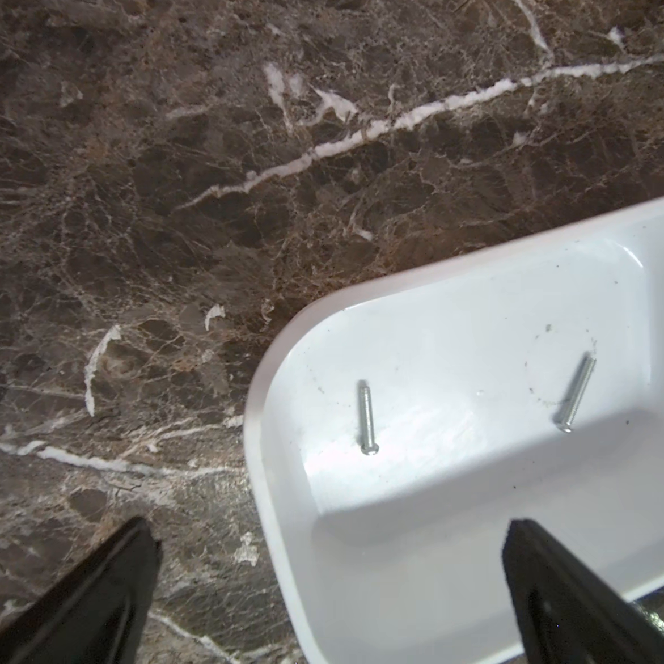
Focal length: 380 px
Taken left-right from the claw, the screw at <565, 419> is located 5.5 in to the right.
